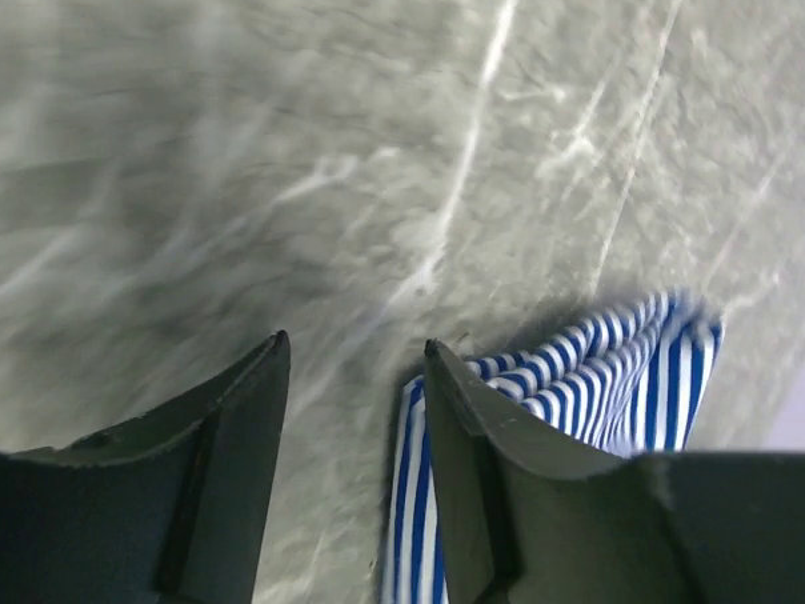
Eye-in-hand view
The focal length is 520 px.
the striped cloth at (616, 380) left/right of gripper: Right
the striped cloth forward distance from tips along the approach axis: 0.05 m
